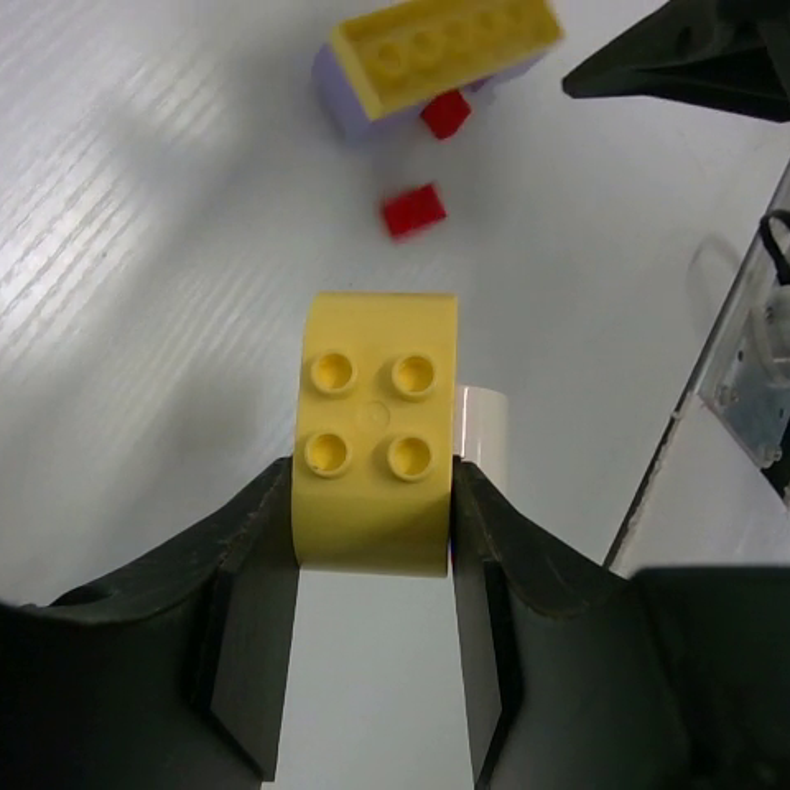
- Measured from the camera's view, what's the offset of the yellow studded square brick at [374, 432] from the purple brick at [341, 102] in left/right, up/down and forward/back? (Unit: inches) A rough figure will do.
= right: 1, then down: 5, then back: 4
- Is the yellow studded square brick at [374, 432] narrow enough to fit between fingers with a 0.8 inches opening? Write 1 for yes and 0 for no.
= 0
